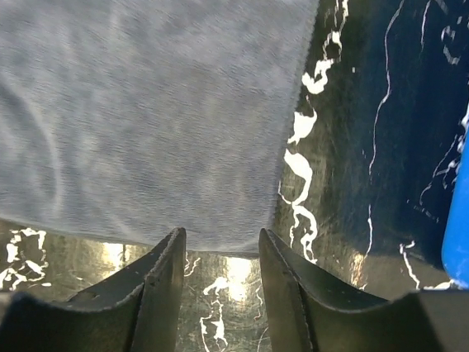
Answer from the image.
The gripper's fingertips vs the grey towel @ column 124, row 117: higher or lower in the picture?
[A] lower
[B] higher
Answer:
A
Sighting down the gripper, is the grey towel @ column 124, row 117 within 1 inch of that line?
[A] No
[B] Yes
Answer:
A
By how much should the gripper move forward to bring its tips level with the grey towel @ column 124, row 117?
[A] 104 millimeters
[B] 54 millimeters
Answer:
A
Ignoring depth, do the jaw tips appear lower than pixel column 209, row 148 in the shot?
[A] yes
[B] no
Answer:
A
